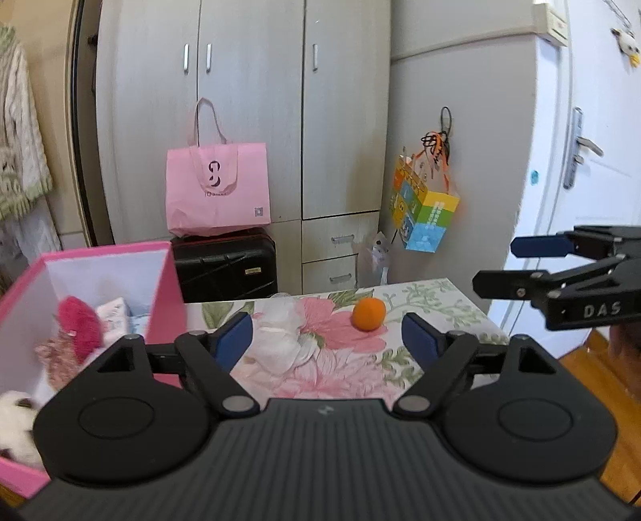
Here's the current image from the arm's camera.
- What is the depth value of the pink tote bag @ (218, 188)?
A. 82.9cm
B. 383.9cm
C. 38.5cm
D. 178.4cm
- A. 82.9cm
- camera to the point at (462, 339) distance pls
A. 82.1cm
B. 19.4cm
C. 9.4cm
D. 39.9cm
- C. 9.4cm
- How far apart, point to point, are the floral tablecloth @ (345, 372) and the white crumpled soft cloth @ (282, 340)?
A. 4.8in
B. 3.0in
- B. 3.0in
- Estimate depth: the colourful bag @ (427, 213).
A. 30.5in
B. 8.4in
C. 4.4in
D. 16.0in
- A. 30.5in
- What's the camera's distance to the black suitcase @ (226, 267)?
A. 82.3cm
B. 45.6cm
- A. 82.3cm
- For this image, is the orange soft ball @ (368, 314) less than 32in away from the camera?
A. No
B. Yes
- B. Yes
